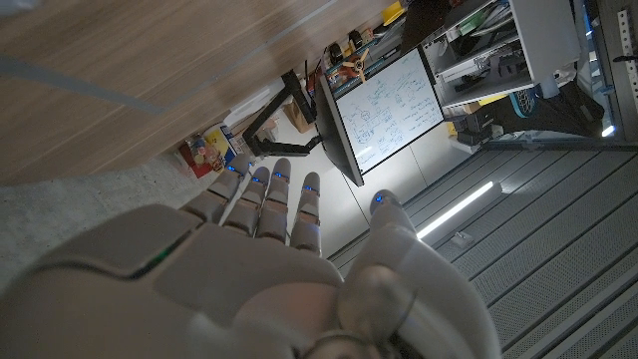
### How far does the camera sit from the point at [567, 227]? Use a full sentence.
The point at [567, 227] is at a depth of 146.9 cm.

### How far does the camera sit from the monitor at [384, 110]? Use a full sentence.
The monitor at [384, 110] is at a depth of 225.0 cm.

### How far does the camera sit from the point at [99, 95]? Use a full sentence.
The point at [99, 95] is at a depth of 27.1 cm.

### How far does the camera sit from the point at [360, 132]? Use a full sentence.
The point at [360, 132] is at a depth of 226.0 cm.

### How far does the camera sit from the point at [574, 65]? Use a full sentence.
The point at [574, 65] is at a depth of 172.3 cm.

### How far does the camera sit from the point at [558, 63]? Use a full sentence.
The point at [558, 63] is at a depth of 162.7 cm.

